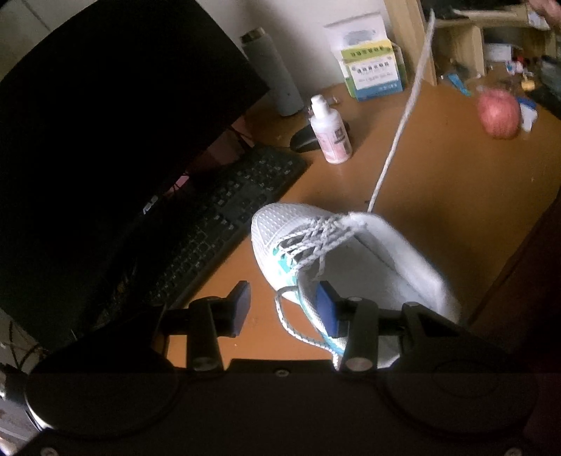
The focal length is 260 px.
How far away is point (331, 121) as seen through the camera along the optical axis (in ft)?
1.101

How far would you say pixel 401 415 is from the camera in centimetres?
3.8

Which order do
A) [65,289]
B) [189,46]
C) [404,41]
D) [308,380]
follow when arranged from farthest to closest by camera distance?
[404,41], [189,46], [65,289], [308,380]

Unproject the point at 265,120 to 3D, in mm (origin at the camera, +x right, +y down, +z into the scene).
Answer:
(-37, -254, 588)

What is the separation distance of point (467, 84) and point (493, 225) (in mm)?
350

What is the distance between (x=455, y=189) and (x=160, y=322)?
0.333 meters

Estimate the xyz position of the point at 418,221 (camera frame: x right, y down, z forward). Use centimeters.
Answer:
(15.7, -0.6, 27.4)

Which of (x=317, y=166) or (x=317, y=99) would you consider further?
(x=317, y=166)

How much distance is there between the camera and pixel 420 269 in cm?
16.2

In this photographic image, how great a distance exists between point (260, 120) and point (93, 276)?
0.501 meters

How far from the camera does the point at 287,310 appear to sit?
281mm

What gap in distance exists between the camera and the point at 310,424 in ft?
0.128

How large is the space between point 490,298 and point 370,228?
152mm

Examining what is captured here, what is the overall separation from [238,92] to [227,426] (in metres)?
0.422

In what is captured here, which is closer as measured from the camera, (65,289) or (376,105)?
(65,289)

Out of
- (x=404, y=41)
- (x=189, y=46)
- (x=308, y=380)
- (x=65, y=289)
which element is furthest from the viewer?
(x=404, y=41)

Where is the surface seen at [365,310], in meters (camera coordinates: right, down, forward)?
(0.032, 0.032, 0.094)

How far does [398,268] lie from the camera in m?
0.196

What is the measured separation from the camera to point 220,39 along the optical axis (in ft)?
1.086

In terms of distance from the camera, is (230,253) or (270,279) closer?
(270,279)

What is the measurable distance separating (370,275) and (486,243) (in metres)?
0.143

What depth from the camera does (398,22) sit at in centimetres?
38.7

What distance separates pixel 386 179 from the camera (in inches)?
13.04
